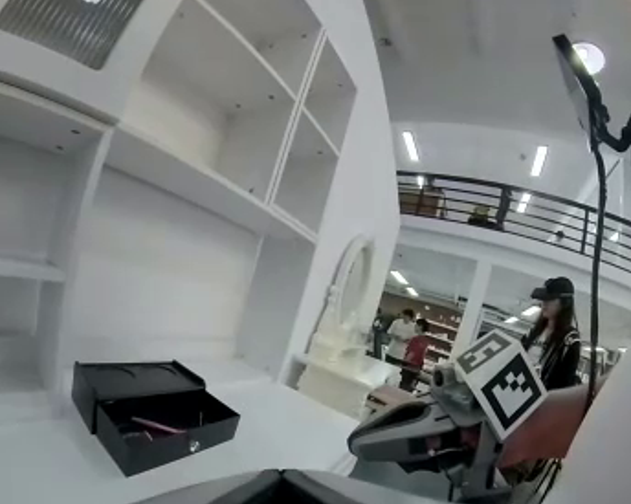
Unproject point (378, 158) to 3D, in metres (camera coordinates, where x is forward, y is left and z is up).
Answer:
(2.006, -0.443, 0.665)

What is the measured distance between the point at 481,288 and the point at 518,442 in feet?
13.98

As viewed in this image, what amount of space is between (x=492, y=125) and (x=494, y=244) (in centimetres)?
210.0

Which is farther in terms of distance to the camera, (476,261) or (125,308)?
(476,261)

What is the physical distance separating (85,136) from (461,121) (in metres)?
5.47

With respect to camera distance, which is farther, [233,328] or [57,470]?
[233,328]

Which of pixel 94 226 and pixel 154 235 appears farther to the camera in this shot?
pixel 154 235

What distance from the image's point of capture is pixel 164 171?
571 millimetres

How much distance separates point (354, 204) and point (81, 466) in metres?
1.74

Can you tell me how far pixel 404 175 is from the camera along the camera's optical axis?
5009 millimetres

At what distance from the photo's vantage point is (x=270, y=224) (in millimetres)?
857

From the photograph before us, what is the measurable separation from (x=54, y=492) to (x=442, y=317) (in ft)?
18.04

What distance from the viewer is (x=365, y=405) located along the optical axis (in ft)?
4.37

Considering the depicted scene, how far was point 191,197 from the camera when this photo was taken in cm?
73.3

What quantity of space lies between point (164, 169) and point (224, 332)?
2.033 feet

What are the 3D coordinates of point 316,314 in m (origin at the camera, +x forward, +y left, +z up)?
(1.551, -0.009, -0.350)

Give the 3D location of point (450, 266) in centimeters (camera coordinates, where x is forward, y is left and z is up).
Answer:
(470.2, -233.3, -16.9)

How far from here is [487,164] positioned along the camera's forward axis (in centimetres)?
453.8

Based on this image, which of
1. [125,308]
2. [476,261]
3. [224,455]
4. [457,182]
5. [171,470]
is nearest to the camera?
[171,470]

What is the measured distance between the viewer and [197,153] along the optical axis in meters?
0.78

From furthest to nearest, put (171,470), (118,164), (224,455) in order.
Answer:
(118,164), (224,455), (171,470)

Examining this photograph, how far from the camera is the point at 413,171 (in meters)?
5.01

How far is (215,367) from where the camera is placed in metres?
0.82
